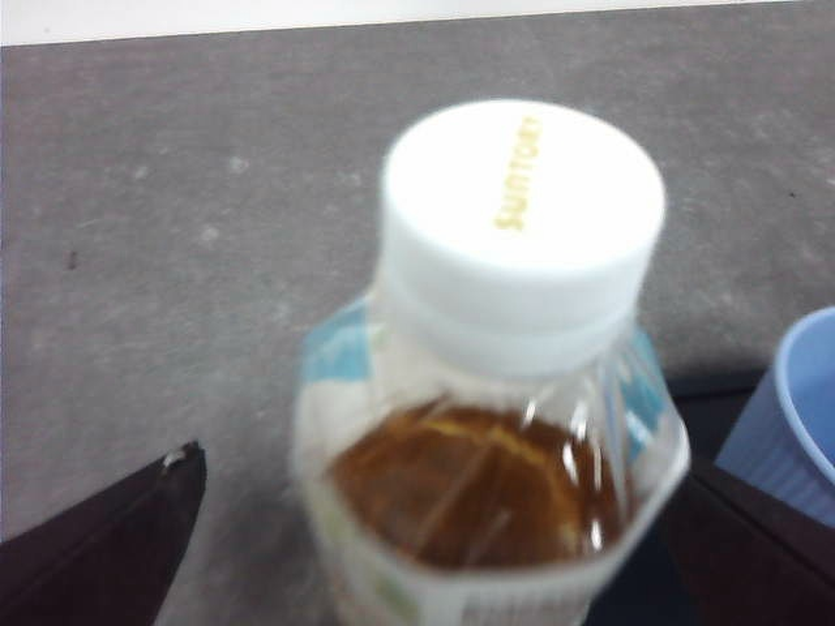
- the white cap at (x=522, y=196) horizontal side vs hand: right
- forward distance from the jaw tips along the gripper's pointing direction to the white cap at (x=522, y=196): 1.1 inches
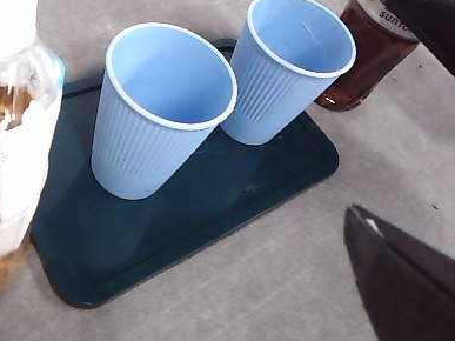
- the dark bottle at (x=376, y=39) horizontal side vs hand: right
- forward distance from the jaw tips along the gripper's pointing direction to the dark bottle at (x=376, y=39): 12.6 inches
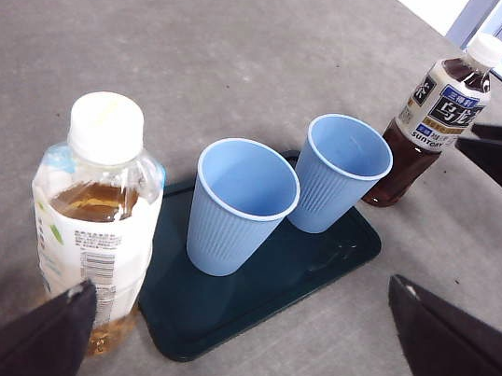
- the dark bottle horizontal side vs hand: right
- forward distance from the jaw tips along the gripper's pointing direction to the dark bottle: 11.6 inches
